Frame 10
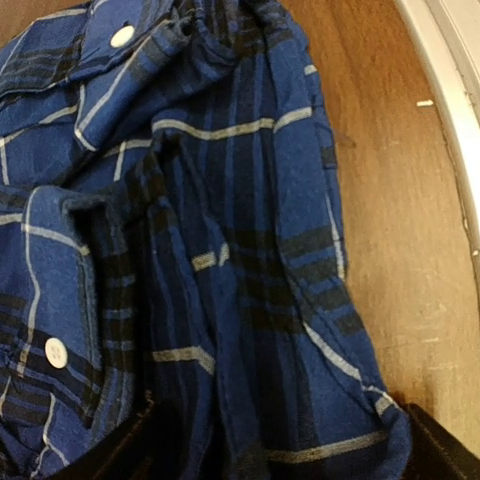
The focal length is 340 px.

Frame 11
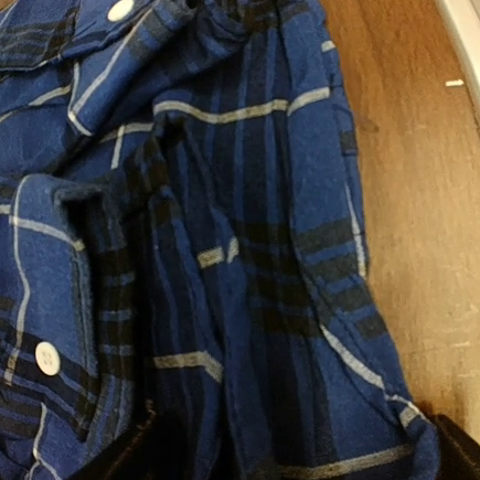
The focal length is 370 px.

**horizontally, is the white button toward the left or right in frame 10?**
left

